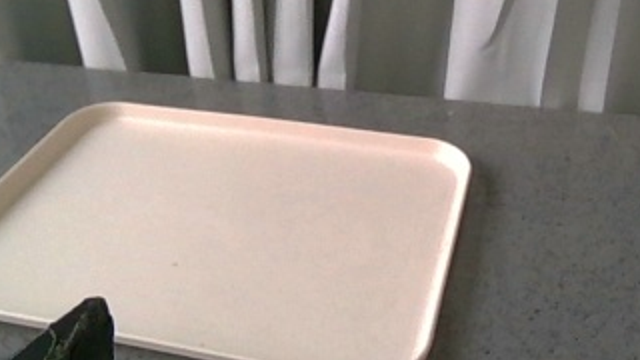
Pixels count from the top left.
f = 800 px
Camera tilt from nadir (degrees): 55
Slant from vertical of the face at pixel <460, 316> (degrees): 90
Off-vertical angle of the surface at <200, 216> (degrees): 90
